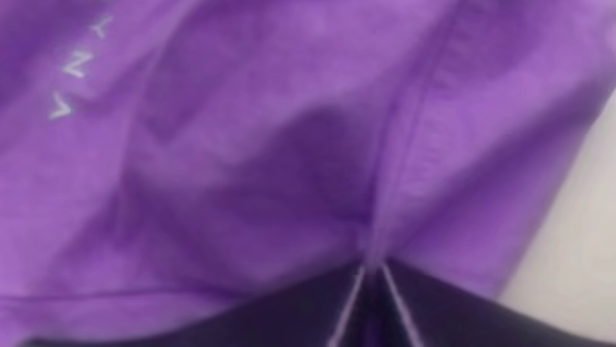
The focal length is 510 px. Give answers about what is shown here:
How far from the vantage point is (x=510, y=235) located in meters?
0.11

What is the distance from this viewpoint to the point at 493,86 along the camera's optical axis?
109mm

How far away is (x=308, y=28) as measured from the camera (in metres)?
0.12

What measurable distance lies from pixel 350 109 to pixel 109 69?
91 millimetres

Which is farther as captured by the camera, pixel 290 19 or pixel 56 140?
pixel 56 140

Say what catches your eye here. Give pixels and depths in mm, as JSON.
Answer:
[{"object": "t-shirt", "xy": [259, 159], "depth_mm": 118}]

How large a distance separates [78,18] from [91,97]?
0.102 ft

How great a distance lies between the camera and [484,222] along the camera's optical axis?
0.367 feet

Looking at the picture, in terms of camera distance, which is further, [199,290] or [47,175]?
[47,175]

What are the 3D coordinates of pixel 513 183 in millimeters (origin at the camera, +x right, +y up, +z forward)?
(47, -3, 110)

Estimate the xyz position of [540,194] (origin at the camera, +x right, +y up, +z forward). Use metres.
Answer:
(0.055, -0.006, 0.112)

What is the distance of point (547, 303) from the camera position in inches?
4.56

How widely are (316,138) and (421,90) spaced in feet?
0.09

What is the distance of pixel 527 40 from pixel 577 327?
7.4 centimetres

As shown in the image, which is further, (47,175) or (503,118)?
(47,175)

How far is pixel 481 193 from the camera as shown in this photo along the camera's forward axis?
11.1 centimetres

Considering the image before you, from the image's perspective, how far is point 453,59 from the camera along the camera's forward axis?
0.362 feet

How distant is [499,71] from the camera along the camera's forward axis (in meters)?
0.11
